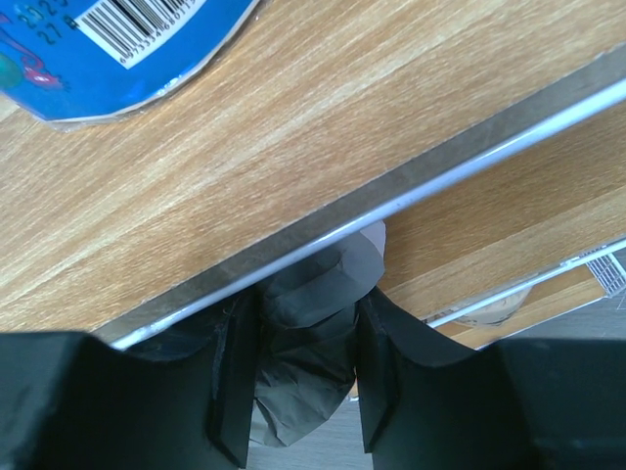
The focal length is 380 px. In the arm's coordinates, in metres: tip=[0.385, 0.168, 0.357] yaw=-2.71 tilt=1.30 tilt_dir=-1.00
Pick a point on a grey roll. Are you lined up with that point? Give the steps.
Grey roll: pixel (313, 328)
Spot straight below the gripper: (307, 280)
Offset right in the picture ≈ 0.013 m
Offset up in the picture ≈ -0.022 m
Picture right, in the arm's axes = (cos(yaw), sin(yaw)) = (cos(-2.71), sin(-2.71)) = (-0.908, -0.418)
Picture up, in the arm's axes = (-sin(yaw), cos(yaw)) = (0.418, -0.908)
Move = offset right * picture right + offset up * picture up = 0.013 * (-0.908, -0.418) + (-0.022) * (0.418, -0.908) = (-0.021, 0.015) m
New position = tip + move = (0.385, 0.168) + (-0.021, 0.015) = (0.364, 0.183) m
Distance to move = sqrt((-0.021)^2 + 0.015^2) = 0.026 m
Lined up (within 0.02 m)? 0.026 >= 0.02, so no
